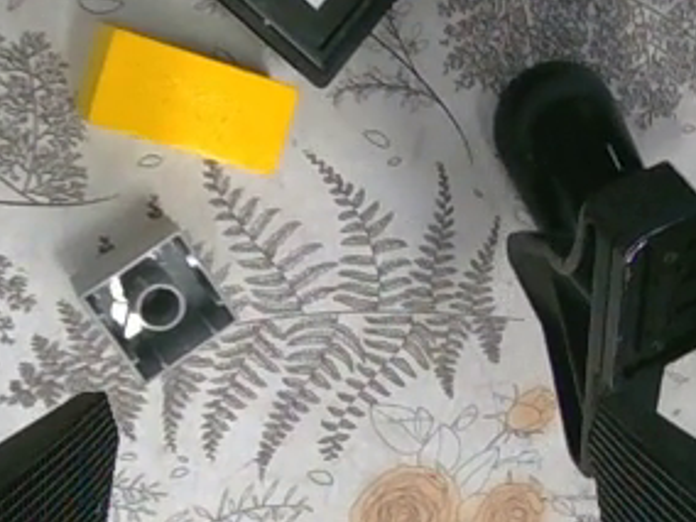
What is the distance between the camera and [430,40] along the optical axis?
313 mm

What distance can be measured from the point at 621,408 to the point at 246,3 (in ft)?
0.56

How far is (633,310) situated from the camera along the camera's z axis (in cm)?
21.4

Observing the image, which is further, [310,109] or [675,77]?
[675,77]

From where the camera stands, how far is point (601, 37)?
0.33 metres

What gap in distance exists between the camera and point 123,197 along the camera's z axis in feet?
0.96

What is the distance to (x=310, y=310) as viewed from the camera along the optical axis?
1.053ft

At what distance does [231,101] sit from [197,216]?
4.4cm

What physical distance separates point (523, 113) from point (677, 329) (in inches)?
4.12

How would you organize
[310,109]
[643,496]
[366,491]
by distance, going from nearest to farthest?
[643,496], [310,109], [366,491]

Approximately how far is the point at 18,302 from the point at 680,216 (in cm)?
17.8

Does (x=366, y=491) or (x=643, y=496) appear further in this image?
(x=366, y=491)

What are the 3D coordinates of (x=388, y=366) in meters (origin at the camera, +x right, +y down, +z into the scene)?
(0.013, 0.034, 0.336)

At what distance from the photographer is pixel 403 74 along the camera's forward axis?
31.3 centimetres

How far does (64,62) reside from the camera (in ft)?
0.91

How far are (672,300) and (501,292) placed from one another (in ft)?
0.42

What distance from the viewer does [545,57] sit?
328 mm

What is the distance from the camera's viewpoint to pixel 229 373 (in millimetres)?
317

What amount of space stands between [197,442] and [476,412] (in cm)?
9.5

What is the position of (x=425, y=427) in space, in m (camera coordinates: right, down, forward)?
(0.026, 0.055, 0.347)

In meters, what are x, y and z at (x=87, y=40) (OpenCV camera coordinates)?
(-0.068, -0.058, 0.278)

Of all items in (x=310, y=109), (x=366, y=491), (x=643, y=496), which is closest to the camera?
(x=643, y=496)
